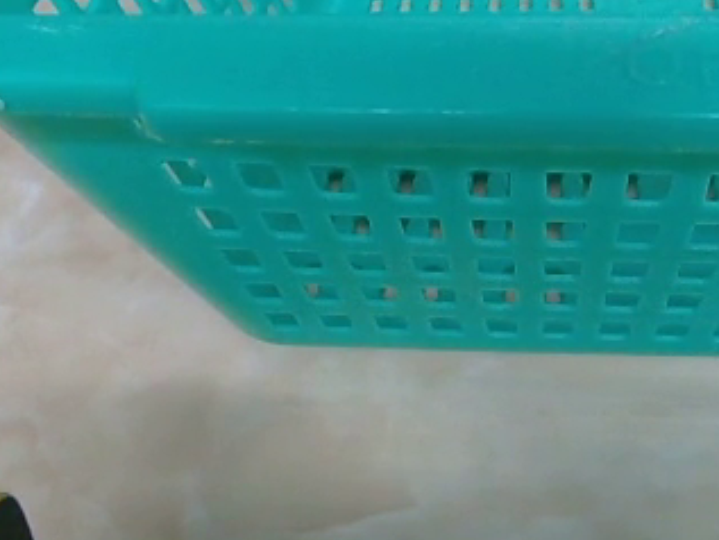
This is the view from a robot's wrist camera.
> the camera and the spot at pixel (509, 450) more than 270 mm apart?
No.
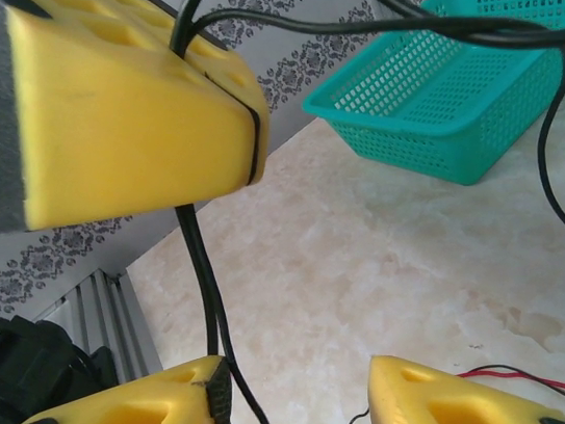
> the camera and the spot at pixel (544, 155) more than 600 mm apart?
No.
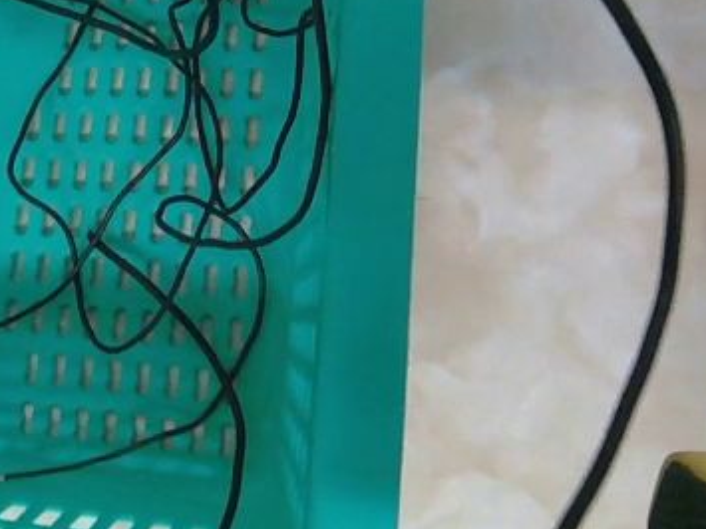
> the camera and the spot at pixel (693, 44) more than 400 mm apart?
No.
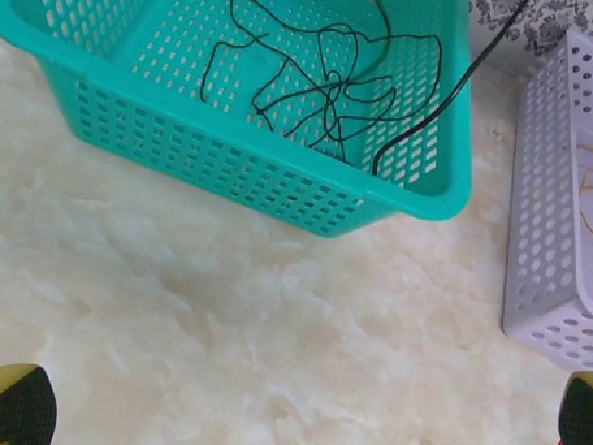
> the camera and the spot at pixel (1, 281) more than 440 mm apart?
No.
